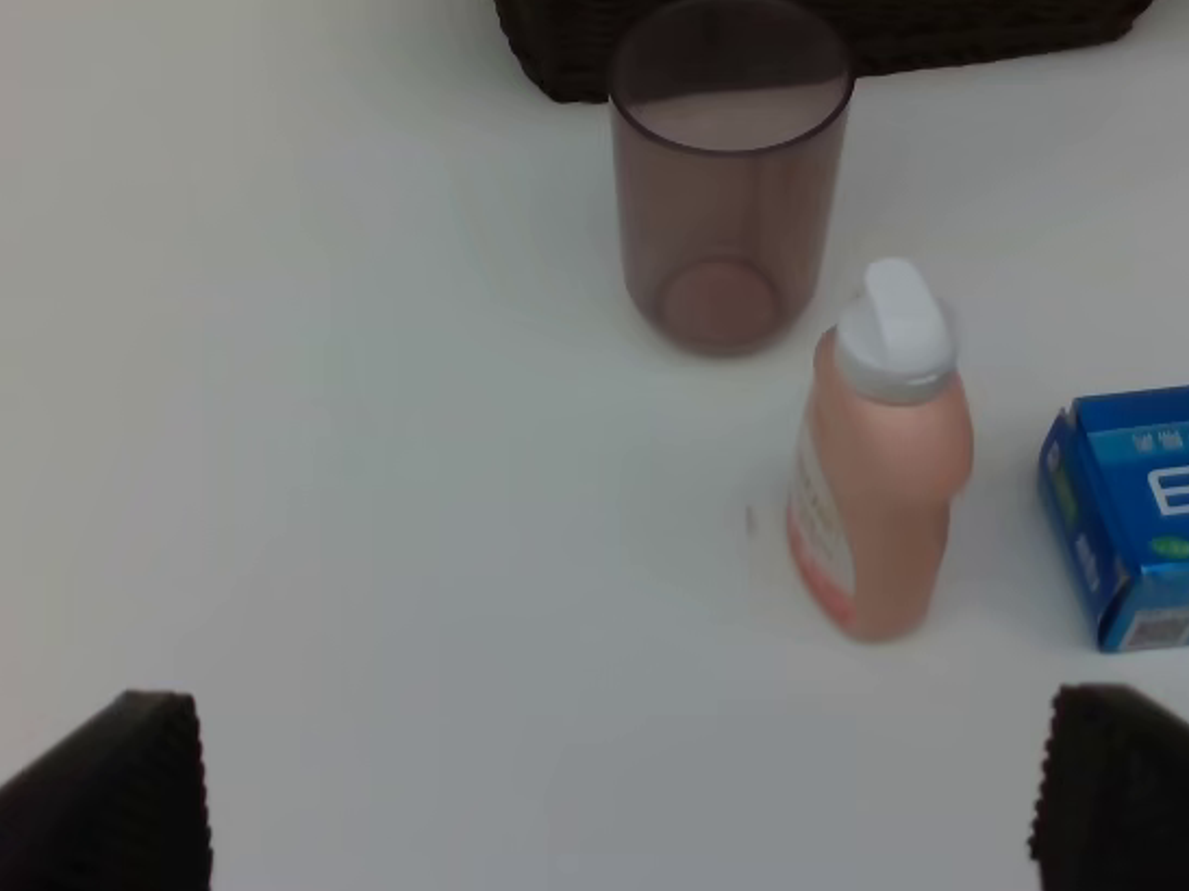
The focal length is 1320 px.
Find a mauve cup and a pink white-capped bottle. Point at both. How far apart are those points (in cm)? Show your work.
Mauve cup: at (729, 166), depth ≈ 36.3 cm
Pink white-capped bottle: at (881, 470), depth ≈ 31.9 cm
Offset across the image ≈ 8.7 cm
Depth offset = 36.3 − 31.9 = 4.4 cm
Total distance = √(offset across the image² + depth offset²) = √(8.7² + 4.4²) = 9.7 cm
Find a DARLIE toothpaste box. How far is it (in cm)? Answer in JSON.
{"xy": [1177, 511], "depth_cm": 35.2}
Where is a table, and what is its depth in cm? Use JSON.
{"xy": [211, 427], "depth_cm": 43.8}
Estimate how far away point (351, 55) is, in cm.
54.5
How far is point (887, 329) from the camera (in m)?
0.304
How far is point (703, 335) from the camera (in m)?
0.435
